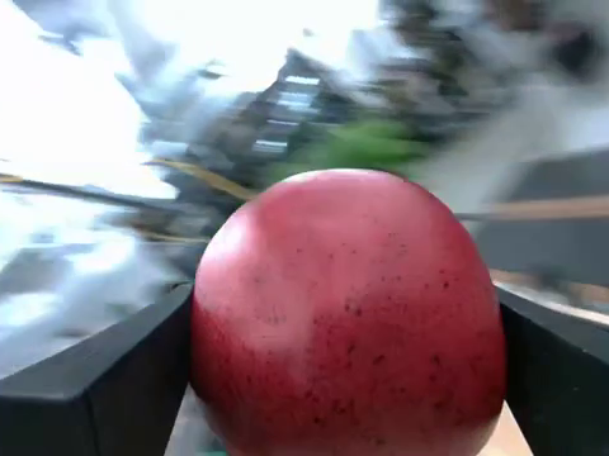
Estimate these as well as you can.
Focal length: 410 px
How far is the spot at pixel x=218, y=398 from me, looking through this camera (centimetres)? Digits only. 8.2
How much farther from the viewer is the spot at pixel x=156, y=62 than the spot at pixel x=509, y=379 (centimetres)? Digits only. 360.2
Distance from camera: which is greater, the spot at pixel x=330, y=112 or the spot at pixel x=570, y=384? spot at pixel x=330, y=112
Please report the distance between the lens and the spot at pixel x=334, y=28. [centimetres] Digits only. 388.0
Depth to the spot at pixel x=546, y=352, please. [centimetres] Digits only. 7.9
